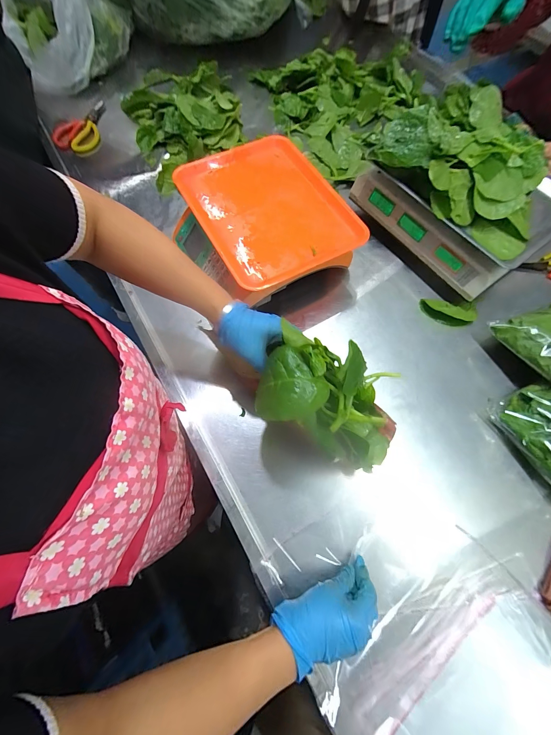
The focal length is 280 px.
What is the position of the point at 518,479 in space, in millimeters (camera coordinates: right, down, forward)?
(390, 179, 455)

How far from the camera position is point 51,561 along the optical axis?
173 millimetres

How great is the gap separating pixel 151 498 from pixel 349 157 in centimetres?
81.5

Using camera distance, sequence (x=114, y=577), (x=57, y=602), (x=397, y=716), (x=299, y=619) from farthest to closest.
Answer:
(x=397, y=716) > (x=299, y=619) > (x=114, y=577) > (x=57, y=602)

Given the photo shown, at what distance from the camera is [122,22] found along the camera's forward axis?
0.78 m

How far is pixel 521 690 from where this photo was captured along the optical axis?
0.36 meters

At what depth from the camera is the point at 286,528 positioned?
41.4 cm

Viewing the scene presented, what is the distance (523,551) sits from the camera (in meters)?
0.41

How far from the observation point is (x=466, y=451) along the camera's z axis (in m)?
0.47

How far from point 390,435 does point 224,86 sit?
0.97 metres

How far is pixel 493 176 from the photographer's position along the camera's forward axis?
1.556 ft

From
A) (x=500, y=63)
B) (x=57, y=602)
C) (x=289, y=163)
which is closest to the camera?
(x=57, y=602)

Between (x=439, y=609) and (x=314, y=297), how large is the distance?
0.53 m

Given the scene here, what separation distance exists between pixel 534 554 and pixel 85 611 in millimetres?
966

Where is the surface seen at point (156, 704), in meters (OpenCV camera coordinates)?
(-0.105, 0.298, 0.251)

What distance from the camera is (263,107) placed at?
784mm

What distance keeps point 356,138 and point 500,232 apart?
17.25 inches

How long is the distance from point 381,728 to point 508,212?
746mm

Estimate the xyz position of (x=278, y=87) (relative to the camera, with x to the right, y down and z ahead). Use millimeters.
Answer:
(9, -758, 769)

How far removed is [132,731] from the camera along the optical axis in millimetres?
234

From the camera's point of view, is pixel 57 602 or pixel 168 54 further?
pixel 168 54

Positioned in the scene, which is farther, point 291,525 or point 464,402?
point 464,402

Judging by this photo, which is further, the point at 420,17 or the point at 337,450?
the point at 420,17
